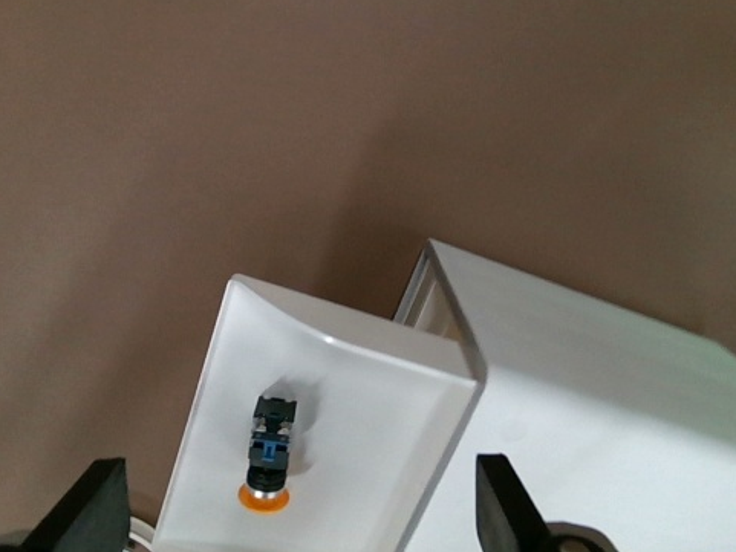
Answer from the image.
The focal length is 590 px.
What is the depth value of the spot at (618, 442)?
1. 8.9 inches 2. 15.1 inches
2.

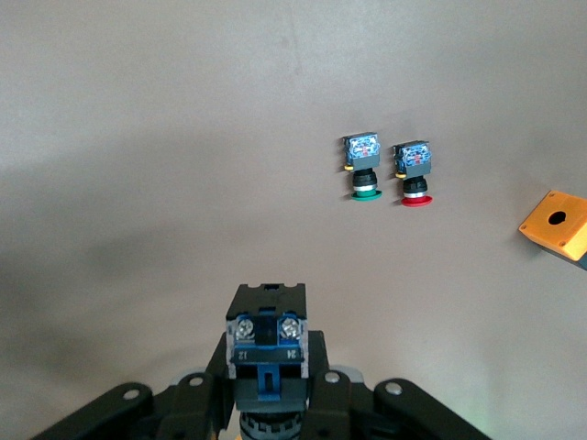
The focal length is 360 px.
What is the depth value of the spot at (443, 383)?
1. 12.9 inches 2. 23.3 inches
2.

